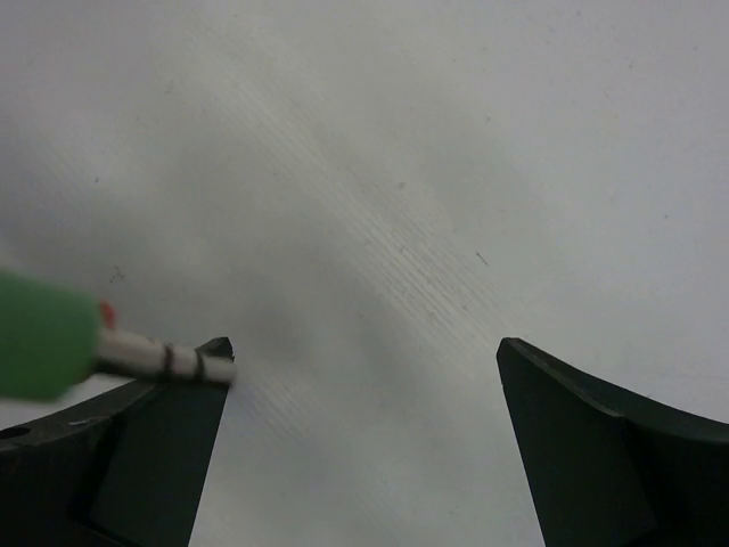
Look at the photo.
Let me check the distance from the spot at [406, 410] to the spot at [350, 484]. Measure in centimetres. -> Around 5.4 centimetres.
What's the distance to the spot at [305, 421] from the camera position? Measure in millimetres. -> About 259 millimetres.
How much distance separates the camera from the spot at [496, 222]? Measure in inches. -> Depth: 10.6 inches.
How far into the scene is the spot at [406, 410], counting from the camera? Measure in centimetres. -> Its depth is about 26.3 centimetres.
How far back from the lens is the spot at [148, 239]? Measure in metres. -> 0.256 metres from the camera.
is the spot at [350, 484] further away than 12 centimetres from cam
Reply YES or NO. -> YES
